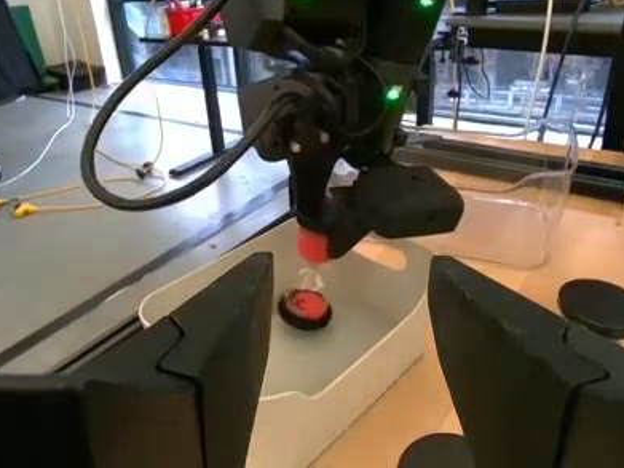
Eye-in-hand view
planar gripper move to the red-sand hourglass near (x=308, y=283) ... 0.005 meters left and 0.183 meters down.
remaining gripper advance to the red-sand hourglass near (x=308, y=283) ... 0.306 meters.
